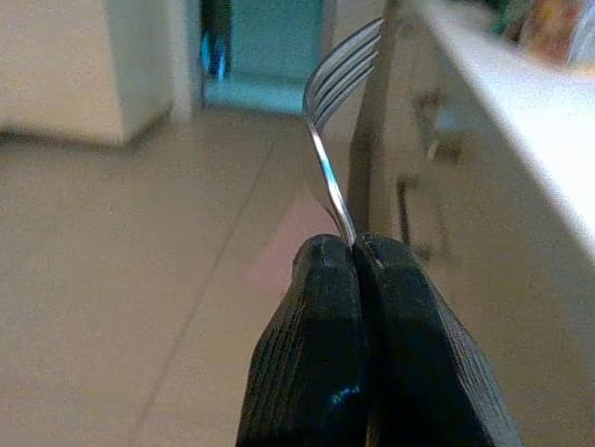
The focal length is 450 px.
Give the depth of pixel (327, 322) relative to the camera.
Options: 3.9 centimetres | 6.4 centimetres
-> 6.4 centimetres
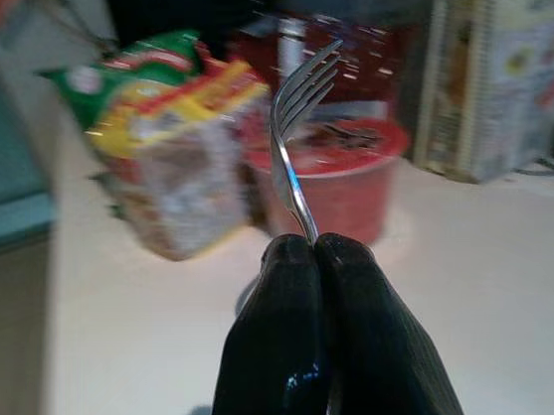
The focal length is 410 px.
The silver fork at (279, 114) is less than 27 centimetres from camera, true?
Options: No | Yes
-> Yes
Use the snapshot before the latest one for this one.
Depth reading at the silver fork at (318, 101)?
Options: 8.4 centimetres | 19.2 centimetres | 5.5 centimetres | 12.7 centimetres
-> 12.7 centimetres
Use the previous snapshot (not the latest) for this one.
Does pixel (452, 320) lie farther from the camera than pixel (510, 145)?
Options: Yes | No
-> No
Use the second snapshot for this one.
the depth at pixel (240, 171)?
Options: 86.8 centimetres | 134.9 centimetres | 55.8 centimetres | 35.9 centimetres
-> 35.9 centimetres
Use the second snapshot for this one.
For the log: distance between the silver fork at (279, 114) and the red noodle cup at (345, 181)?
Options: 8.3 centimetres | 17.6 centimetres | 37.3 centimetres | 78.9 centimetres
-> 17.6 centimetres
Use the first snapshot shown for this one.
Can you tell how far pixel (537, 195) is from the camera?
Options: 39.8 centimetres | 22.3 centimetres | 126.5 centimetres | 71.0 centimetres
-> 22.3 centimetres
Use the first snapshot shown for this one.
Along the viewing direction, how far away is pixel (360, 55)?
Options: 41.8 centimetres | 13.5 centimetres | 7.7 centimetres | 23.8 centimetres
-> 13.5 centimetres
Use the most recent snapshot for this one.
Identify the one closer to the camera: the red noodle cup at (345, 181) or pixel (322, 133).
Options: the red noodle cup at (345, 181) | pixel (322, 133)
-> the red noodle cup at (345, 181)
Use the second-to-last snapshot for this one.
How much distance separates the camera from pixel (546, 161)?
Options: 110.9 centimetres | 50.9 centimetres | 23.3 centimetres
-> 23.3 centimetres
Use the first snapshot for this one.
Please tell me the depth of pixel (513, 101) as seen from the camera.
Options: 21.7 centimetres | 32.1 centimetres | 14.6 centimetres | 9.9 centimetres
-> 32.1 centimetres
